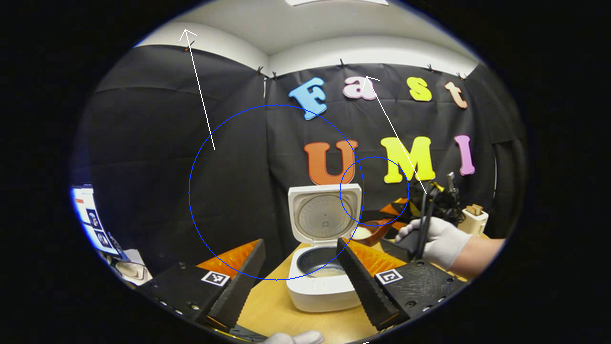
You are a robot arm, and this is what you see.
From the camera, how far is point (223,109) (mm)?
671
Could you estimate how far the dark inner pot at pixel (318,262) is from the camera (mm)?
459
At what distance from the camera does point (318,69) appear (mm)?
866
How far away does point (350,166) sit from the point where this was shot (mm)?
807
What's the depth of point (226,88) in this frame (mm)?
670
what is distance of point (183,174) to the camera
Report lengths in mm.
513
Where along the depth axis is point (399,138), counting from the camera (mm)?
720
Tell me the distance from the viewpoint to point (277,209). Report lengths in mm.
926
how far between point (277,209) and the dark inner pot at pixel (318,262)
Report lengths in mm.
529
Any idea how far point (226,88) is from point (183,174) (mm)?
595
